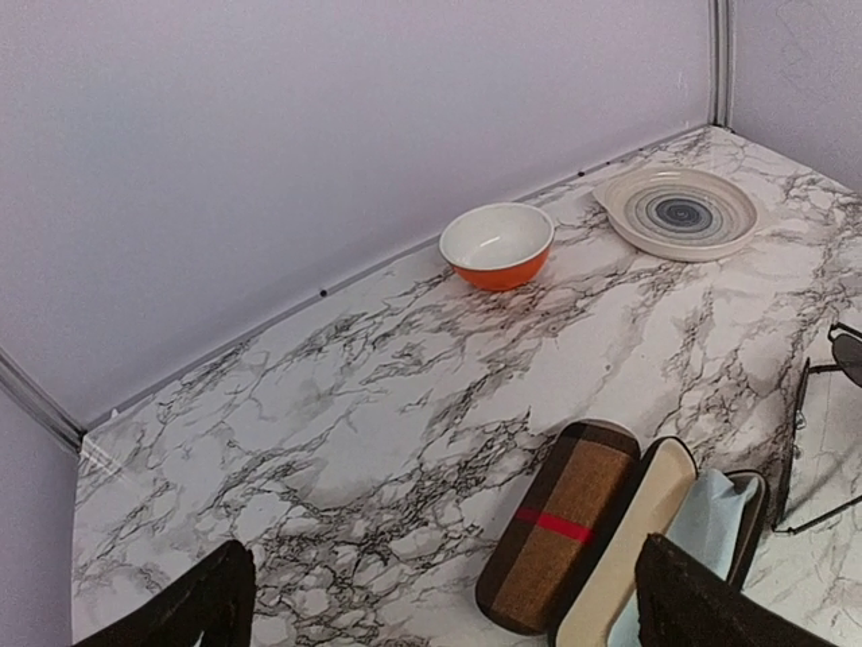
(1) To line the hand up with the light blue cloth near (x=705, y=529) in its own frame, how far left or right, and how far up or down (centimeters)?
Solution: To line the gripper up with the light blue cloth near (x=705, y=529) in its own frame, it should move 15.5 cm right and 10.9 cm down.
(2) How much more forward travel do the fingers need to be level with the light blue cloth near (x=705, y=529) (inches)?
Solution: For the fingertips to be even with the light blue cloth near (x=705, y=529), the arm must advance 3.6 in.
